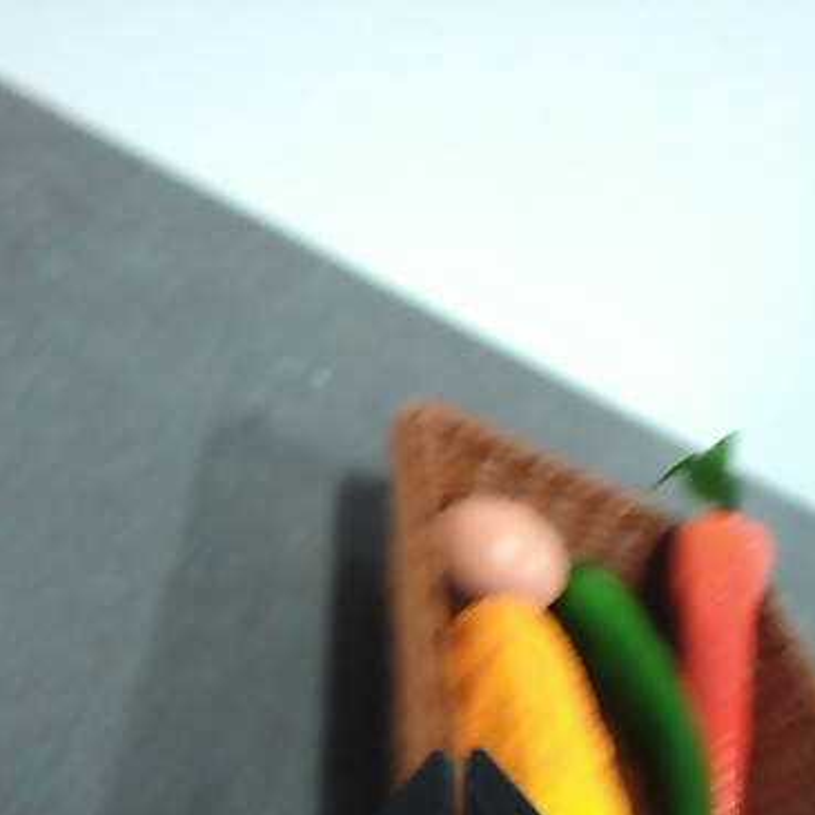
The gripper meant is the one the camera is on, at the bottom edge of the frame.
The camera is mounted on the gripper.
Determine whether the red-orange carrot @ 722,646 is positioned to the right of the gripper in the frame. yes
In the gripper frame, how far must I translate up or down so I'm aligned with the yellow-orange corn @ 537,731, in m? down: 0.08 m
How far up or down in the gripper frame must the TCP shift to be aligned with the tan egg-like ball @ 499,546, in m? down: 0.07 m
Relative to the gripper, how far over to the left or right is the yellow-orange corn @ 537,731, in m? right: 0.02 m
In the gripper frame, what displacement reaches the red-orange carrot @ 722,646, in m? right: 0.11 m; down: 0.12 m; forward: 0.27 m
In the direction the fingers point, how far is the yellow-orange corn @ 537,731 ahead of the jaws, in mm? roughly 148 mm
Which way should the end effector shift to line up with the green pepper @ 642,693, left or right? right
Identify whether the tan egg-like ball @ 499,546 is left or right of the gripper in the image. right
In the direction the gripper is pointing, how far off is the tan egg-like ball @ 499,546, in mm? roughly 270 mm
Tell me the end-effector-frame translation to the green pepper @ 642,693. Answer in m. right: 0.07 m; down: 0.12 m; forward: 0.24 m
